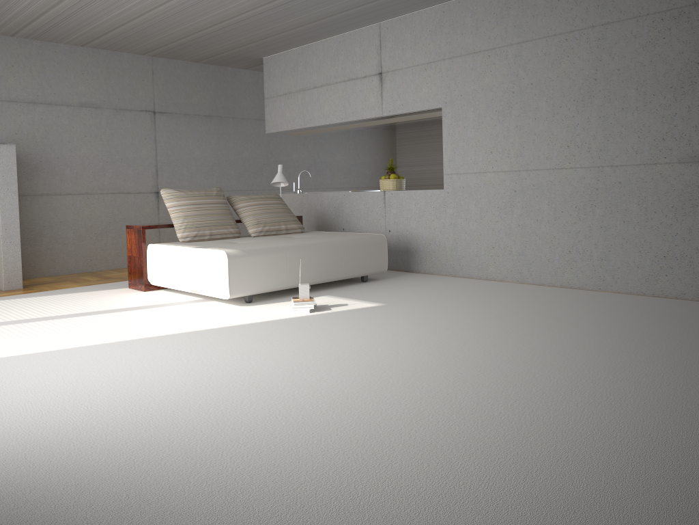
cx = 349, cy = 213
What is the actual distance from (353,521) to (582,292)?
175 inches

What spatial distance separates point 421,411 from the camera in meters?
2.79

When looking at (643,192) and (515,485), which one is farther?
(643,192)

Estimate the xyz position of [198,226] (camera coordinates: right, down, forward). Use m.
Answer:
(-1.67, 0.14, 6.65)

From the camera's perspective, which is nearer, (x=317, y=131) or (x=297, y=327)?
(x=297, y=327)

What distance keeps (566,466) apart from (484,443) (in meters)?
0.33

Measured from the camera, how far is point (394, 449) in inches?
94.1

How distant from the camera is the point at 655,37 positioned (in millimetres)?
5305

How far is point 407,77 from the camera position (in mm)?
7355

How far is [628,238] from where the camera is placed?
5.56 meters

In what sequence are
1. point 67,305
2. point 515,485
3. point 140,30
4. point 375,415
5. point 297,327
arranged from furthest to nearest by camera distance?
point 140,30 > point 67,305 > point 297,327 > point 375,415 > point 515,485

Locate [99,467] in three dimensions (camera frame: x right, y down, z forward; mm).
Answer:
(-956, 968, 2305)

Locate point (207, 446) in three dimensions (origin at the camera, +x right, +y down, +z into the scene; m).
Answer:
(-0.58, 0.95, 2.48)

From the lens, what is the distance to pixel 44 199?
8.08m

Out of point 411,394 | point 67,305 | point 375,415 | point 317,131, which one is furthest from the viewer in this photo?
point 317,131

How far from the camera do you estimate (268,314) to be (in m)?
5.11

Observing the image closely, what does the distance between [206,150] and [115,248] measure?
2.14 metres

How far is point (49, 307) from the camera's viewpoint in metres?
5.78

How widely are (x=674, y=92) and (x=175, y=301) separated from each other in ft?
16.2

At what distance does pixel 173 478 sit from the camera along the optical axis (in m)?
2.20

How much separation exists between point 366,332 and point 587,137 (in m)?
3.03

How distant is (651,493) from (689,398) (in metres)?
1.06

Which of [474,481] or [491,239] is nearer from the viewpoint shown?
[474,481]
